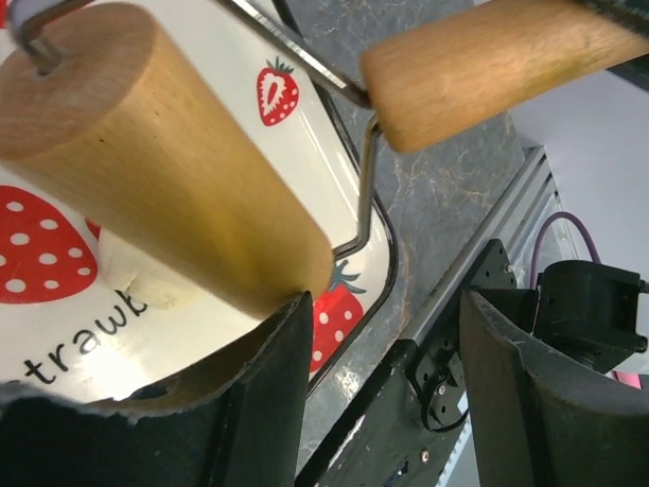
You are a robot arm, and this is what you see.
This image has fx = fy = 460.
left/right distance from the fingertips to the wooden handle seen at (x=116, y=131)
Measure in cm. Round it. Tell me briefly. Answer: 5 cm to the left, more or less.
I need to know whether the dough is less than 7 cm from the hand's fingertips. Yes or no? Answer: No.
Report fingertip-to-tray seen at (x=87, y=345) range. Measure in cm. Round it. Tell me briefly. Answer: About 15 cm from the tray.
